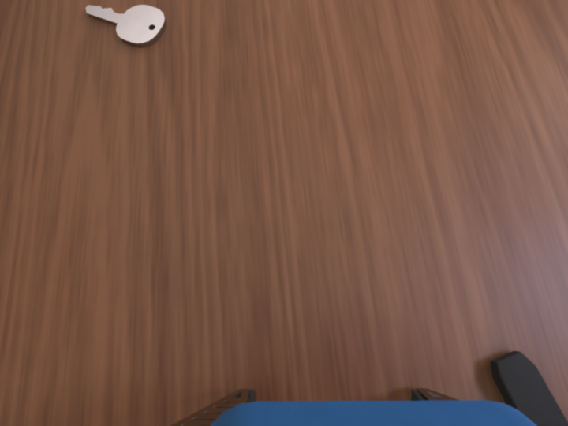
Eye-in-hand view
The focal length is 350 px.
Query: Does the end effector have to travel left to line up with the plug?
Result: No
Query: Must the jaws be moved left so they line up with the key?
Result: Yes
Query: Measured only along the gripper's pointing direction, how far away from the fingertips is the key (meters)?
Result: 0.071 metres
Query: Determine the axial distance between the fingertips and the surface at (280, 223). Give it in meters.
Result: 0.030 metres
